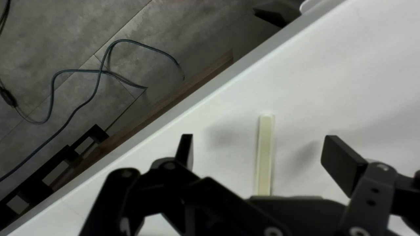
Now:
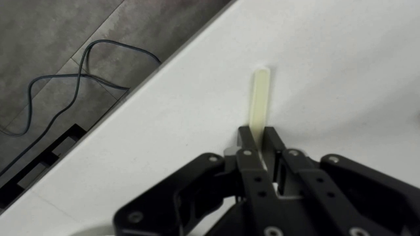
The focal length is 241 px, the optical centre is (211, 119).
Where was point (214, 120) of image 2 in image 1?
[230, 157]
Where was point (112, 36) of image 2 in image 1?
[134, 37]
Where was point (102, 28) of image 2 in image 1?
[125, 28]
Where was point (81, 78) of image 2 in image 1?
[102, 74]
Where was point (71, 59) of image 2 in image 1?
[94, 55]
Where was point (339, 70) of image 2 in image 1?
[349, 124]
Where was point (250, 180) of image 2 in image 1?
on the gripper
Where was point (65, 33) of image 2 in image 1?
[90, 31]
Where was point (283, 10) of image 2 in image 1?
[301, 71]
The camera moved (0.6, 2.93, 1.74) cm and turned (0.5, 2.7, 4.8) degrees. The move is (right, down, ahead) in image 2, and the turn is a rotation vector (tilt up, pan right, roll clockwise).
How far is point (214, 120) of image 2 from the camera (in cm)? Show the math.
Same point in image 1: (230, 157)
Lens distortion: small
With the camera's turn undone = (230, 157) rotated by (-0.5, -2.7, -4.8) degrees = (222, 158)
Parallax in y = 158 - 120 = 38 px
Pixels from centre = 158 - 119 = 39 px
Depth = (focal length * move down - pixels from centre * move ahead) / parallax = (241 * 2.93 - 39 * 1.74) / 38 = (706.13 - 67.86) / 38 = 638.27 / 38 = 16.8 cm
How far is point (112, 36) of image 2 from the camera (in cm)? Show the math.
Same point in image 1: (134, 37)
Lens distortion: small
With the camera's turn undone = (134, 37) rotated by (-0.5, -2.7, -4.8) degrees = (115, 45)
Parallax in y = 45 - 36 = 9 px, too small to triangulate
Depth by eye ~ 95.3 cm
